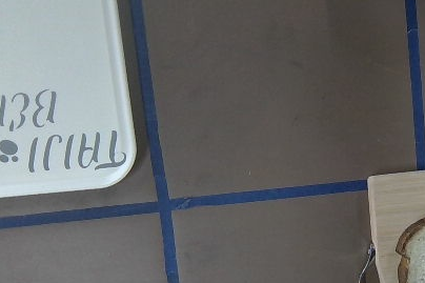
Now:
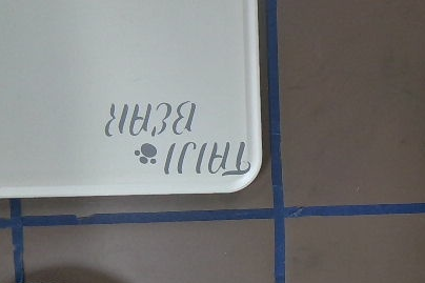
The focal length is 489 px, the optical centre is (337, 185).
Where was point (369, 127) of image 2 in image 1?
[256, 105]
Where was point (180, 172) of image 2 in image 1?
[47, 168]
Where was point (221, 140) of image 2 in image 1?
[89, 130]
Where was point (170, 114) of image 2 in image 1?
[29, 105]
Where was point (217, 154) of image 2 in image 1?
[86, 146]
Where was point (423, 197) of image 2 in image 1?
[322, 177]
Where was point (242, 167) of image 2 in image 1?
[117, 159]
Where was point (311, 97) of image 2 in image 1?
[188, 76]
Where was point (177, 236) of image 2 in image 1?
[52, 239]
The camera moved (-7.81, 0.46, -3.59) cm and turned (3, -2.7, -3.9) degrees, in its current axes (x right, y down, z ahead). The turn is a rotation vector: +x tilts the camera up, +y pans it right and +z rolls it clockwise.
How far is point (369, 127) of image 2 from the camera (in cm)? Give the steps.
Same point in image 1: (256, 105)
Lens distortion: small
Corrected for the turn = (256, 105) rotated by (-3, 2.7, 3.9) degrees = (285, 127)
Disparity in x = 285 - 369 = -84 px
Pixels from centre = 285 - 337 = -52 px
Depth = (focal length * move right - pixels from centre * move ahead) / disparity = (489 * (-7.81) - (-52) * (-3.59)) / (-84) = (-3819.09 - 186.68) / (-84) = -4005.77 / (-84) = 47.7 cm
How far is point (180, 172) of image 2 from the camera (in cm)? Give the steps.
Same point in image 1: (47, 168)
Lens distortion: small
Corrected for the turn = (47, 168) rotated by (-3, 2.7, 3.9) degrees = (79, 175)
Disparity in x = 79 - 180 = -101 px
Pixels from centre = 79 - 337 = -258 px
Depth = (focal length * move right - pixels from centre * move ahead) / disparity = (489 * (-7.81) - (-258) * (-3.59)) / (-101) = (-3819.09 - 926.22) / (-101) = -4745.31 / (-101) = 47.0 cm
